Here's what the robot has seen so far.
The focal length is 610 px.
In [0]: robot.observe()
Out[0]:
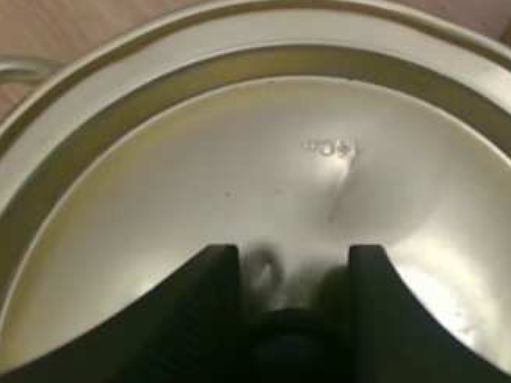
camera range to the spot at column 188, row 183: 6 inches
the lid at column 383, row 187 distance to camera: 5 inches
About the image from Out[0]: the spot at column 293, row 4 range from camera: 5 inches
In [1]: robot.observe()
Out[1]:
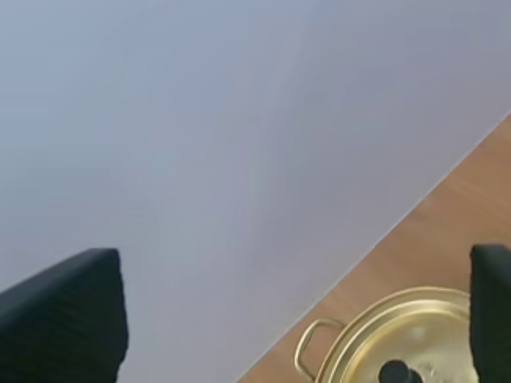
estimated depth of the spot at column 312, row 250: 25 inches
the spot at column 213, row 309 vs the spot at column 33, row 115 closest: the spot at column 33, row 115
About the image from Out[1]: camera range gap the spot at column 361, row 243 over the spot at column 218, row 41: 7 inches
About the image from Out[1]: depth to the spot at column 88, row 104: 19 inches
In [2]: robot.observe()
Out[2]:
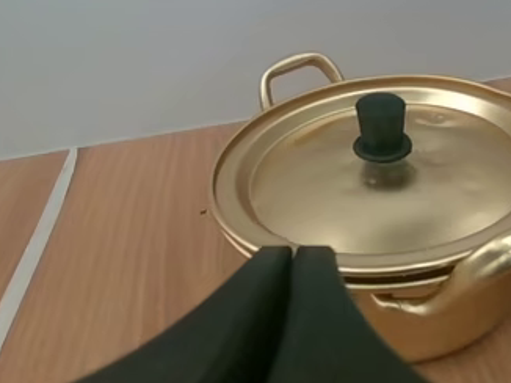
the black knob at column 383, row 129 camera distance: 11 inches
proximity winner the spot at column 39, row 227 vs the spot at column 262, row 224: the spot at column 262, row 224
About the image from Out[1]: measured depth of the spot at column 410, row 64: 23 inches
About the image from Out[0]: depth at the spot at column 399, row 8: 5 inches
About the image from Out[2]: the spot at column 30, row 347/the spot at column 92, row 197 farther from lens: the spot at column 92, row 197
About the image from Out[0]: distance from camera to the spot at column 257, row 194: 6 inches
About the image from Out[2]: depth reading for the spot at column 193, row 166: 18 inches
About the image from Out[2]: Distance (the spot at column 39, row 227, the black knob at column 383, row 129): 10 inches
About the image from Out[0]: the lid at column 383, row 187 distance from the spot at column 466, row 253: 1 inch
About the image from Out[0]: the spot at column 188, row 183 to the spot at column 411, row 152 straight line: 2 inches
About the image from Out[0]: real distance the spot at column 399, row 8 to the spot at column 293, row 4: 1 inch
